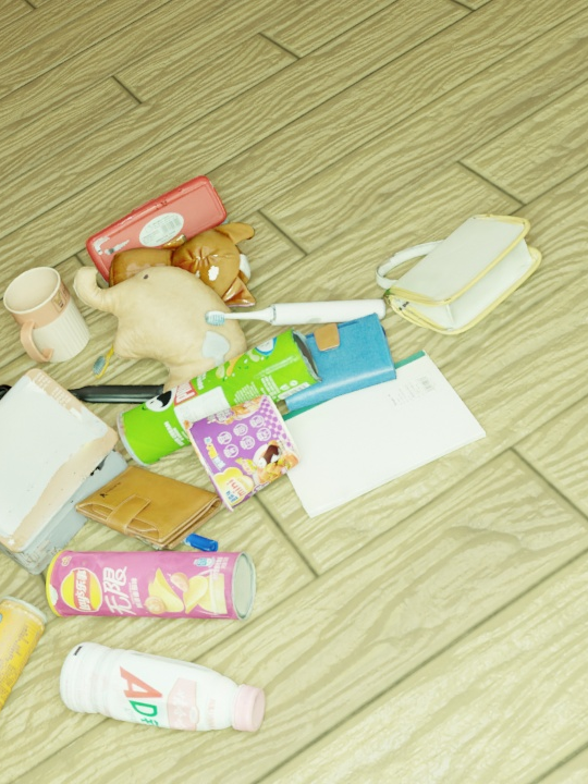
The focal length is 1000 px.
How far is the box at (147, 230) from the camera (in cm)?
143.5
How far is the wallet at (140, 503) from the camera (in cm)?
111.0
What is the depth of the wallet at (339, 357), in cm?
117.5
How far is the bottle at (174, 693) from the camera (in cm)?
95.8
